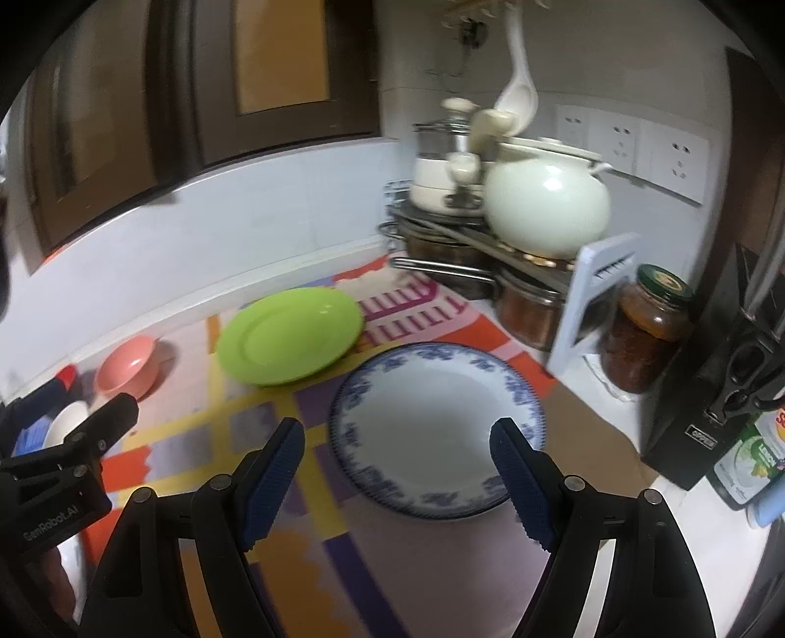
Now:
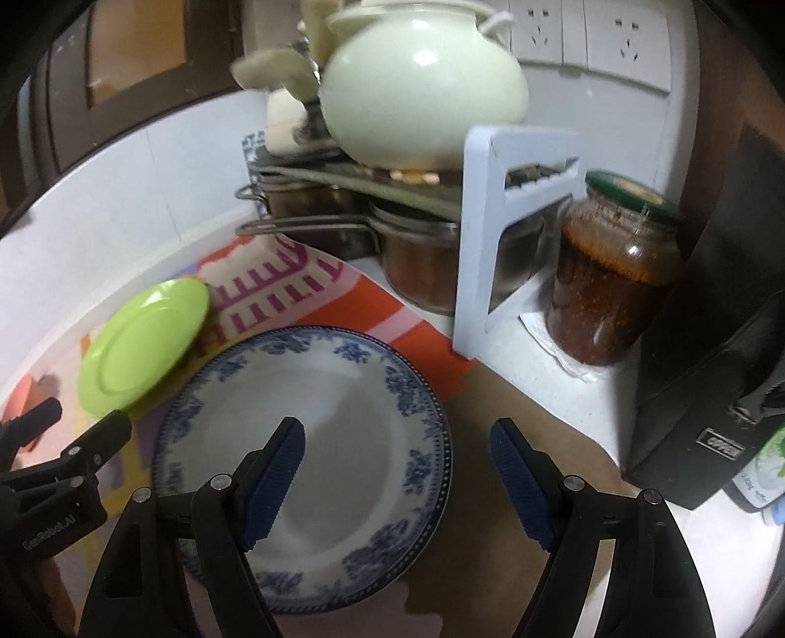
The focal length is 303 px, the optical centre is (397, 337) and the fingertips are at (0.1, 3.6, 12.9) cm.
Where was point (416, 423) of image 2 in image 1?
[524, 409]
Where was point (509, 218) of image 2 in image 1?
[591, 295]
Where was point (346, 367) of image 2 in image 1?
[478, 373]
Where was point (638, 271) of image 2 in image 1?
[659, 332]
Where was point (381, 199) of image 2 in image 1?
[511, 267]
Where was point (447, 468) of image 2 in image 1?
[543, 435]
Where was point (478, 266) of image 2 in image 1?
[571, 324]
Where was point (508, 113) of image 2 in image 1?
[599, 228]
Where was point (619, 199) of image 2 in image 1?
[652, 288]
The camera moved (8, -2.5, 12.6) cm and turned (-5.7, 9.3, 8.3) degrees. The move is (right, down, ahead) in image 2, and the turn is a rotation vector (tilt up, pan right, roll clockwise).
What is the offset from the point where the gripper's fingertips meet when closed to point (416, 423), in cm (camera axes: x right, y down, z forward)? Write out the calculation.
In image 1: (524, 409)
Lens distortion: too large to triangulate
Estimated depth ≈ 18.8 cm
Right of the camera ≈ 1.2 cm
Down from the camera ≈ 5.5 cm
From the fingertips = (right, down, depth) - fingertips = (1.2, 5.5, 18.8) - (0.1, 3.6, 12.9) = (1.1, 1.9, 5.9) cm
If I closed now, would that point be between the fingertips? no
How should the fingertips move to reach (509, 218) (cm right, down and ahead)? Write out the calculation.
In image 1: (591, 295)
Lens distortion: too large to triangulate
Estimated depth ≈ 15.6 cm
Right of the camera ≈ 6.4 cm
Down from the camera ≈ -6.9 cm
From the fingertips = (right, down, depth) - fingertips = (6.4, -6.9, 15.6) - (0.1, 3.6, 12.9) = (6.3, -10.5, 2.7) cm
If I closed now, would that point be between the fingertips? no
